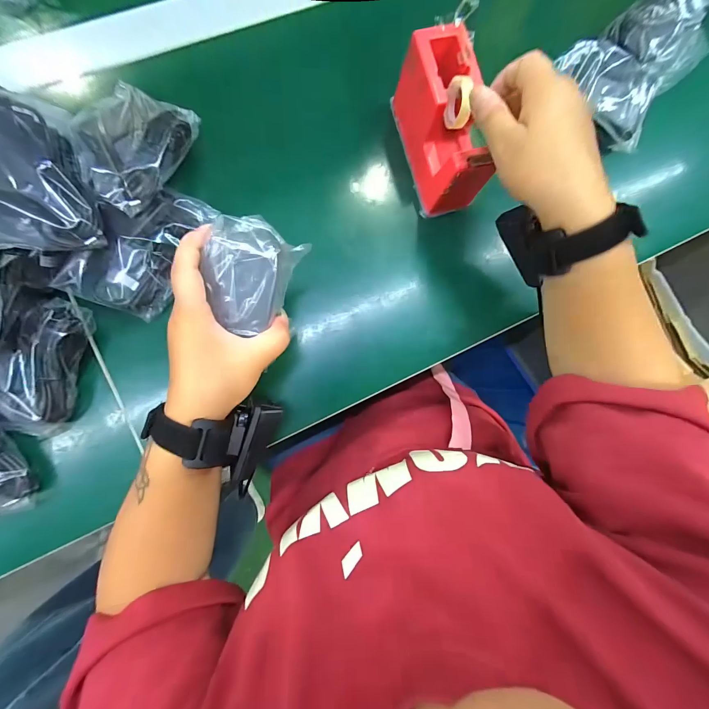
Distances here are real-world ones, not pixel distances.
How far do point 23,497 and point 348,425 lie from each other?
1.030ft

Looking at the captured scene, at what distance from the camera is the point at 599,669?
0.126 m

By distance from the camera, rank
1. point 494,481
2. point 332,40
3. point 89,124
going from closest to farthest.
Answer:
point 494,481, point 89,124, point 332,40

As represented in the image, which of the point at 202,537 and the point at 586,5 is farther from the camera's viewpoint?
the point at 586,5

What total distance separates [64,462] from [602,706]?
68.4cm

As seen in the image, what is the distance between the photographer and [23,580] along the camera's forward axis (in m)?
0.588

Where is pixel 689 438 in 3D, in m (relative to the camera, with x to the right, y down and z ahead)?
(0.206, 0.052, 0.197)

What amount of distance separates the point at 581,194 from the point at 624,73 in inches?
10.86

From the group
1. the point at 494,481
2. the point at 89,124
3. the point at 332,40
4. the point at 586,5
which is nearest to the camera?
the point at 494,481

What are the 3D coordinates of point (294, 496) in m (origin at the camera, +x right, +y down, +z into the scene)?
(-0.080, 0.189, 0.424)

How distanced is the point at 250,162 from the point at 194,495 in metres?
0.322

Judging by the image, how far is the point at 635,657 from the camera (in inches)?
4.88

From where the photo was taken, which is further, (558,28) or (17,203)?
(558,28)

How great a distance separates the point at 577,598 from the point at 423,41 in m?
0.396

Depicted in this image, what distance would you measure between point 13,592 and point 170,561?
623mm

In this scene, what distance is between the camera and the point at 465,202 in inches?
13.17

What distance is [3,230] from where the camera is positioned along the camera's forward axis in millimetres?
234

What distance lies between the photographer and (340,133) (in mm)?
355

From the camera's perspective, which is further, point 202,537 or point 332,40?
point 332,40

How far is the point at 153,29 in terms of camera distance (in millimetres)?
336

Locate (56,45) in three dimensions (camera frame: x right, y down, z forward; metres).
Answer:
(-0.279, -0.290, 0.300)

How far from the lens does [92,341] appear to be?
0.959 feet

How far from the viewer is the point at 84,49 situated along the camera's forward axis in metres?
0.311
